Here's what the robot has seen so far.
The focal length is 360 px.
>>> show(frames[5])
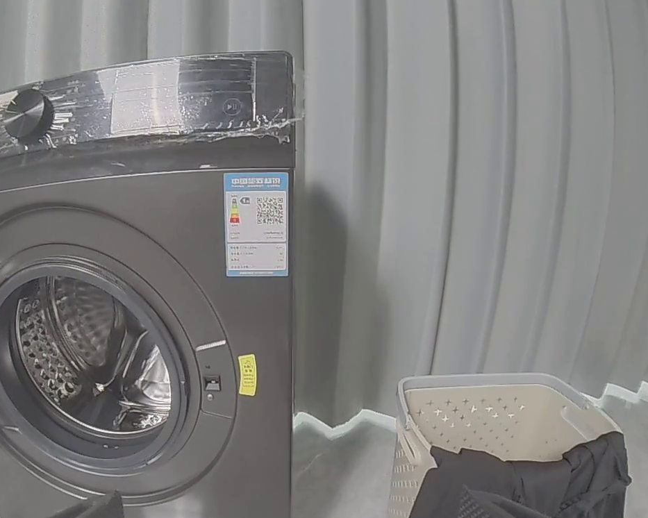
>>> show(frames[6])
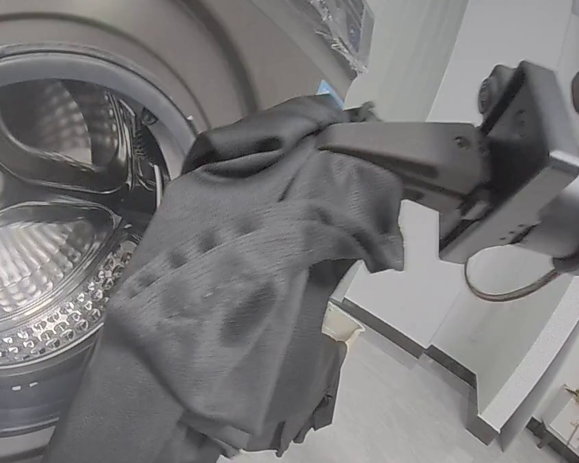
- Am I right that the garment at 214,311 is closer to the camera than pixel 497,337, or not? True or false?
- True
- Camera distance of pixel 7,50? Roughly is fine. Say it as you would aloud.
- Six inches
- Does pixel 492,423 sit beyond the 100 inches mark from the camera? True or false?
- False
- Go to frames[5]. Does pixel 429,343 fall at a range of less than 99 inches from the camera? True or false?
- True
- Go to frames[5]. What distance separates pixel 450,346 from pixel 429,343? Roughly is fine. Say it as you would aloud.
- Four inches
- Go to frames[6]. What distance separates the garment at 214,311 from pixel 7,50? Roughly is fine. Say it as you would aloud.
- Eight inches
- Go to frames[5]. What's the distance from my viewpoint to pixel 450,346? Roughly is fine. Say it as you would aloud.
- Forty-three inches
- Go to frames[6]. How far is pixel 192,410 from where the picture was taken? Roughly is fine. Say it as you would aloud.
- Five inches
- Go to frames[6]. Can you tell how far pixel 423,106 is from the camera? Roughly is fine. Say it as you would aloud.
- Ninety-four inches
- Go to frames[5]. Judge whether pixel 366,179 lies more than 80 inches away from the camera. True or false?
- False
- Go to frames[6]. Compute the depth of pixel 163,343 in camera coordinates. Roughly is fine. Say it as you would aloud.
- Four inches
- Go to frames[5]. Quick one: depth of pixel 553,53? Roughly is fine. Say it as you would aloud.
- Thirty-six inches
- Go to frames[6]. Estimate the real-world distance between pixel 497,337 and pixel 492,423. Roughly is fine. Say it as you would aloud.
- Thirty-five inches
